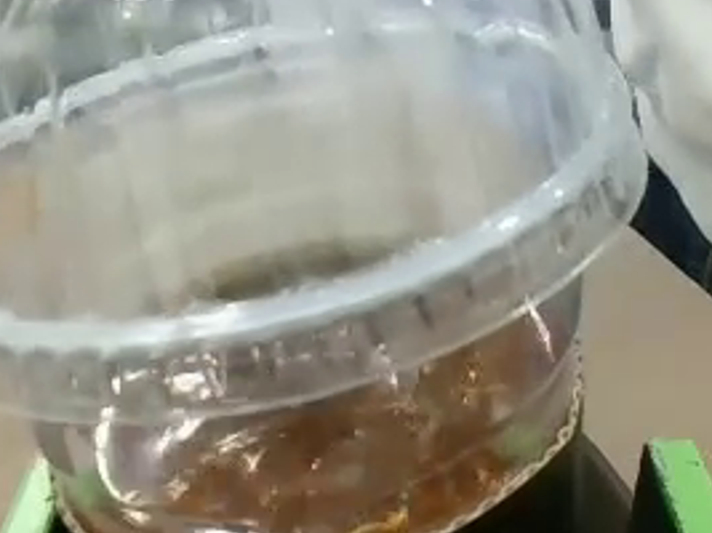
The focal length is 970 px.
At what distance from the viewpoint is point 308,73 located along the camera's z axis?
8.0cm

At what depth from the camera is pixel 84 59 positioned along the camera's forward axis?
80mm

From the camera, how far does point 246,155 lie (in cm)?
8.0

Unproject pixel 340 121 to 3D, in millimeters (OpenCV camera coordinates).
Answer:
(-1, -12, 80)

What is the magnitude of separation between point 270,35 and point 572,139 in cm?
2.8

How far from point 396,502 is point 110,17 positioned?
0.051 metres

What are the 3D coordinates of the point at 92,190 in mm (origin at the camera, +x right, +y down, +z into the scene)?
(-23, -6, 81)

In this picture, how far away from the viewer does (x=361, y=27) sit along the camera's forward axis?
0.080 meters

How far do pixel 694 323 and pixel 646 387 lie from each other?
37mm

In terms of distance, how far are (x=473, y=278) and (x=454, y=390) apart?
0.015 metres

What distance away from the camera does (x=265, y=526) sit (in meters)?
0.090

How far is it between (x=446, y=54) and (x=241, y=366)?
0.031 metres

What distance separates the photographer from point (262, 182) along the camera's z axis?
0.080m

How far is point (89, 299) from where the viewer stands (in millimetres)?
80

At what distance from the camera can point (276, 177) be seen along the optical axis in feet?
0.263

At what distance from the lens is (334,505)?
0.089 m

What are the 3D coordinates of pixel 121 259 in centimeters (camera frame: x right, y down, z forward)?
(-2.0, 0.0, 8.1)

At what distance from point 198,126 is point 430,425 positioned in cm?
3.4
